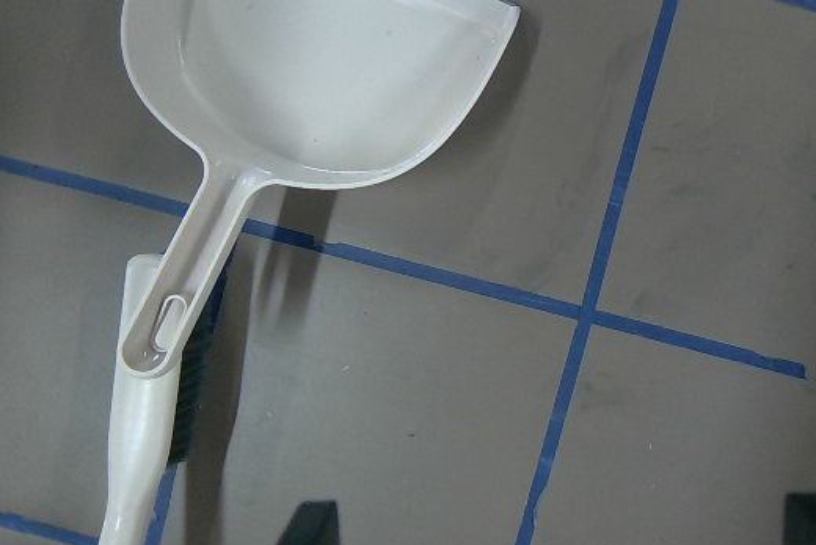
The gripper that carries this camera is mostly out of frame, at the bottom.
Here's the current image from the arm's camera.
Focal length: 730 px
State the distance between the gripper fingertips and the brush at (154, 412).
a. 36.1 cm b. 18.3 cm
a
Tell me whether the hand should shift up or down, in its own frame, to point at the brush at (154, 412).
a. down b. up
a
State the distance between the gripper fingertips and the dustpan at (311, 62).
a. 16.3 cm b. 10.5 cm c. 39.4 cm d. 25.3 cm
c
